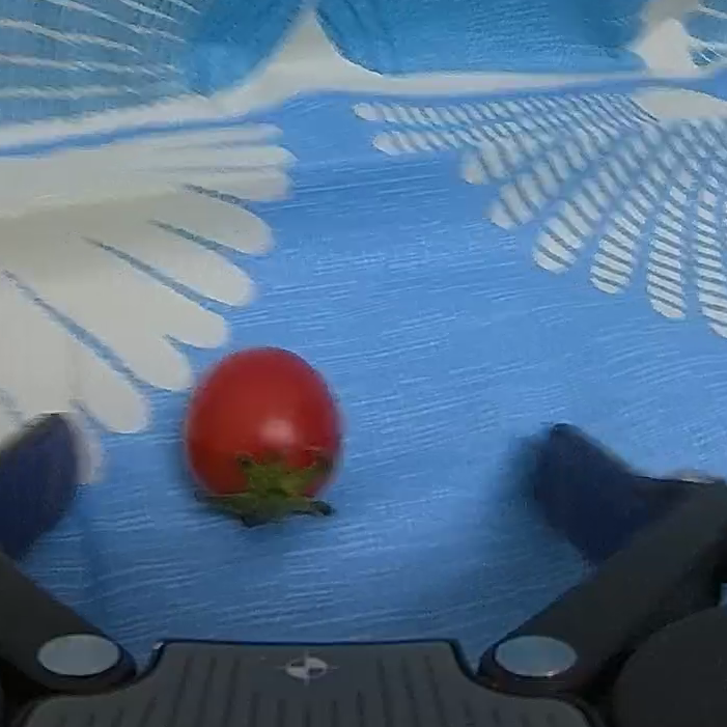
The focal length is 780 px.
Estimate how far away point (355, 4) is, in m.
0.24
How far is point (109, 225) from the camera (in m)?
0.20
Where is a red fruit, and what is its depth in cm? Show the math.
Position in the image: (261, 426)
Endpoints: (250, 349), (273, 519)
Apparent size = sqrt((273 - 250)^2 + (519 - 349)^2) = 172 px
Real size: about 3.2 cm
Distance from the camera = focal length * real size / apparent size = 780 * 3.2 / 172 = 14.5 cm
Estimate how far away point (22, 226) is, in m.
0.20
